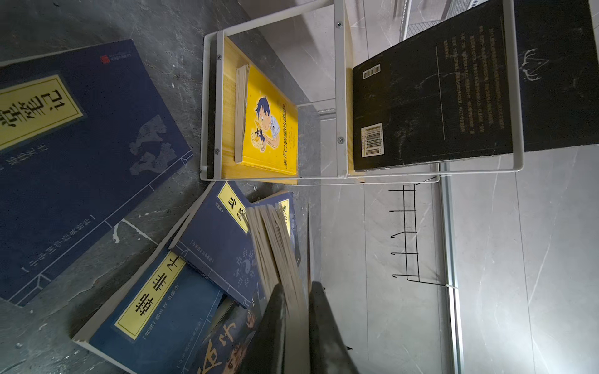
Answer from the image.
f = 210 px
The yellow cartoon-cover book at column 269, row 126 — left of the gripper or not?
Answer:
Yes.
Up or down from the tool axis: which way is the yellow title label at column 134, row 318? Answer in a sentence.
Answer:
Move down.
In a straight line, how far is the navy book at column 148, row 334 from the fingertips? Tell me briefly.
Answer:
Approximately 8.5 inches.
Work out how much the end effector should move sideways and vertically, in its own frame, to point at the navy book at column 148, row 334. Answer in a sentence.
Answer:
The in-plane displacement from the gripper axis to the navy book at column 148, row 334 amounts to 5.9 inches to the left and 5.5 inches down.
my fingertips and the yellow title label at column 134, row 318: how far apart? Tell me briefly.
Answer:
Roughly 8.0 inches.
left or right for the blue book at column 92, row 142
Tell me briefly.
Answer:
Left, judging by the image.
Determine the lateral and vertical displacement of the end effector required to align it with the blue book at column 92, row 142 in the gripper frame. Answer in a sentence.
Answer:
Go 6.9 inches to the left and 1.3 inches up.
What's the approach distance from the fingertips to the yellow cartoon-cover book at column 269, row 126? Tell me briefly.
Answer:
About 12.9 inches along the axis.
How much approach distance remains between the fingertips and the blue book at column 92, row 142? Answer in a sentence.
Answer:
That'd be 4.5 inches.
